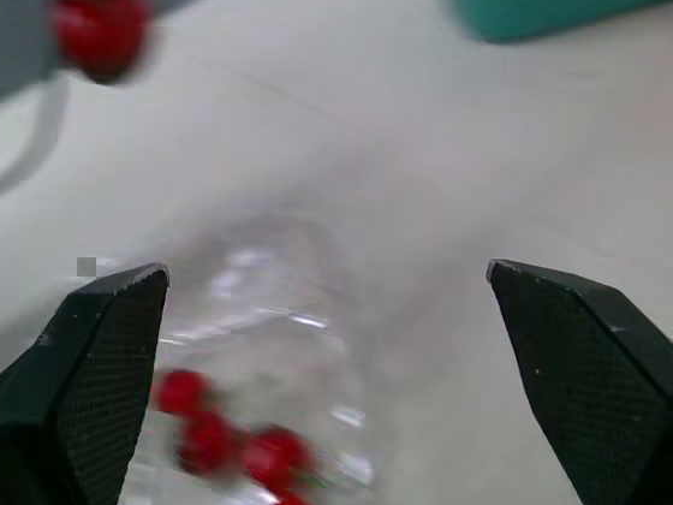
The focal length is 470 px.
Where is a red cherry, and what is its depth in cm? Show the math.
Position in the image: (277, 455)
Endpoints: (252, 477), (300, 438)
Size in pixels = √((300 − 252)² + (477 − 438)²) = 62 px
True size ≈ 2.6 cm
Distance = focal length × true size ÷ size in pixels = 470 × 2.6 ÷ 62 = 19.7 cm
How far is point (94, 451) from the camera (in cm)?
6.4
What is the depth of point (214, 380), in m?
0.27
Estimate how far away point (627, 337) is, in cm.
6.4
